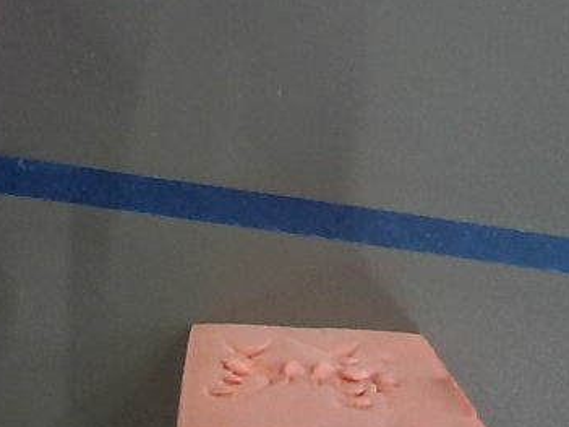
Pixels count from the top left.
i need the depth for the surface at (466, 309)
In metres, please. No need to be exact. Format: JSON -> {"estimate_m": 0.20}
What's the camera depth reading for the surface at (143, 418)? In metres, please. No need to be exact. Format: JSON -> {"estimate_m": 0.20}
How much distance separates the camera from the surface at (399, 422)? In metres, please. No need to be exact. Format: JSON -> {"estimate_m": 0.15}
what's the real distance the surface at (127, 158) to the surface at (143, 418)
In metres, please. No need to be exact. Format: JSON -> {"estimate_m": 0.07}
The surface at (268, 345) is how far from the camera? In metres, please. No need to be exact. Format: JSON -> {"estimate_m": 0.19}
If I'm looking through this camera, how far away is the surface at (60, 301)? In metres, please. No need to be exact. Format: JSON -> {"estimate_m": 0.19}
What depth does the camera see the surface at (279, 163) at? In metres, please. No need to be exact. Format: JSON -> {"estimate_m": 0.19}
From the camera, how far is the surface at (127, 158)? In metres, please. No need to be exact. Format: JSON -> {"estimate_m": 0.19}
